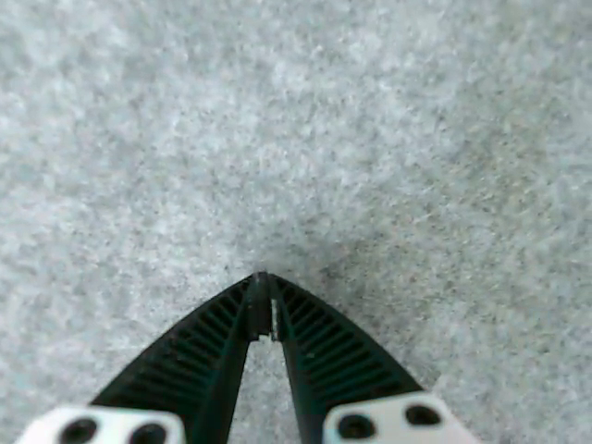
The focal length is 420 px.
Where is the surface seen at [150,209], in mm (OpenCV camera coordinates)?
(-35, -2, 109)

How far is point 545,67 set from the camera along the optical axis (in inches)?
4.09

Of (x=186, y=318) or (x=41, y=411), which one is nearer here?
(x=186, y=318)

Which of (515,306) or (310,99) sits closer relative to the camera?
(310,99)

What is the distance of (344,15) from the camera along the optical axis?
97mm

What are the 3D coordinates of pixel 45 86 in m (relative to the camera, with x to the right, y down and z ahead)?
(-0.055, -0.030, 0.098)

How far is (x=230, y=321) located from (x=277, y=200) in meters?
0.033

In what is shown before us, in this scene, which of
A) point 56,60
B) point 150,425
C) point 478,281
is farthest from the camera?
point 478,281

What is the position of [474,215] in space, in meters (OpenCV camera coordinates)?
(0.052, 0.000, 0.115)

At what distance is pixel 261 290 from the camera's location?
11.3cm

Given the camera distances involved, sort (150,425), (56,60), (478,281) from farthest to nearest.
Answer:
(478,281) → (56,60) → (150,425)

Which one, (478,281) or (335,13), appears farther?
(478,281)

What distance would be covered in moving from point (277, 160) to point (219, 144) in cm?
1.5

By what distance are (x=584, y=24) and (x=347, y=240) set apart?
0.078 meters

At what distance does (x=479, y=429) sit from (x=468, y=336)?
0.038m

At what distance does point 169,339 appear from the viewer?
9.7 cm

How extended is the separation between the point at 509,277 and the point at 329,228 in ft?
0.181

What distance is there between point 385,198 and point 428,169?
0.013m

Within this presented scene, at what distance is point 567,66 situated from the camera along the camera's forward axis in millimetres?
104

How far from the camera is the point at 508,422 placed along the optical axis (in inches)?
5.51

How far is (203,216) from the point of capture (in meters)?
0.111

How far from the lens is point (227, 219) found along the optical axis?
112 mm

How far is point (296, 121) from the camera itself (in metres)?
0.104
